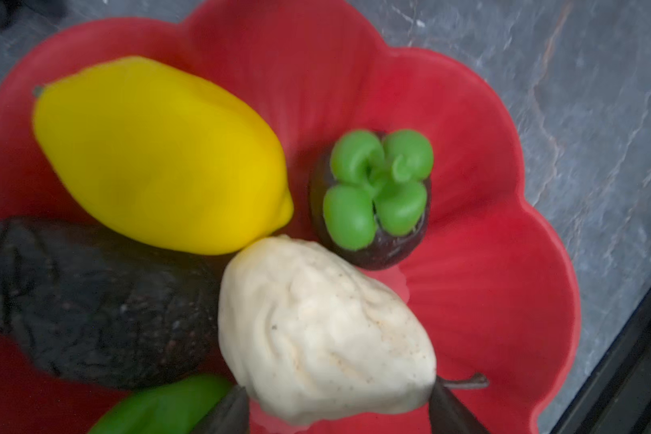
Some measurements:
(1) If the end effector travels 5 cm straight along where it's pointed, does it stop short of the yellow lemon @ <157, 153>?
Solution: No
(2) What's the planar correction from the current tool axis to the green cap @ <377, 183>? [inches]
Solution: 0.6 in to the right, then 2.4 in up
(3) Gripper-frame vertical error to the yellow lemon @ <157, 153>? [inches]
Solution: 2.9 in up
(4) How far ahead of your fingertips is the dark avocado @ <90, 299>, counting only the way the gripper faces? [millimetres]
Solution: 9 mm
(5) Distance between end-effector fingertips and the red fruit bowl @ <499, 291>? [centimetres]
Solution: 9.4 cm
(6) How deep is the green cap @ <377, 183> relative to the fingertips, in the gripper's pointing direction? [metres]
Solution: 0.039 m
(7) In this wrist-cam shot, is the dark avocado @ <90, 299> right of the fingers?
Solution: No
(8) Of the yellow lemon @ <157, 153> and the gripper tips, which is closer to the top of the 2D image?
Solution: The yellow lemon @ <157, 153>
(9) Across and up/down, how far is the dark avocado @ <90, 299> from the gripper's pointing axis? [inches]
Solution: 3.2 in to the left, then 1.3 in up
